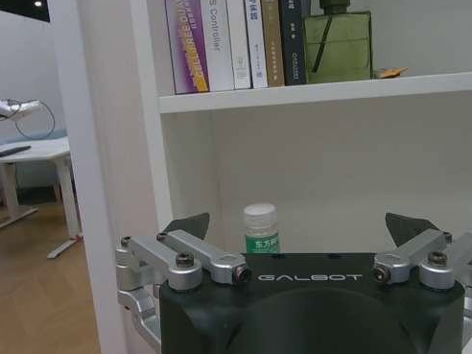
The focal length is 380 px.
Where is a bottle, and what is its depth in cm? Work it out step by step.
Location: (259, 215)
Endpoints: (245, 230), (276, 227)
Size in pixels = sqrt((276 - 245)^2 + (230 - 227)^2) = 31 px
Physical size ≈ 3.6 cm
Depth = focal length * physical size / size in pixels = 380 * 3.6 / 31 = 44.1 cm
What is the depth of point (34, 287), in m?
2.193
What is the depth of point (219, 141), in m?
0.656
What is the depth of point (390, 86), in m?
0.394
